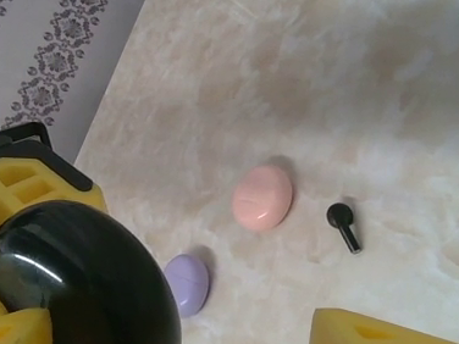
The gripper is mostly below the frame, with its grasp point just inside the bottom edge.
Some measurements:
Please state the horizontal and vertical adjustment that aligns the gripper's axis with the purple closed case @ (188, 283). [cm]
Right by 0.5 centimetres and down by 17.5 centimetres.
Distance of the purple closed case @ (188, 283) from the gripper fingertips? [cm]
About 27.7 centimetres.
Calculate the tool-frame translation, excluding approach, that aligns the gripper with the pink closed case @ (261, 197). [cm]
Right by 5.6 centimetres and down by 10.1 centimetres.
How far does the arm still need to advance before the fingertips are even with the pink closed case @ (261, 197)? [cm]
About 21.8 centimetres.
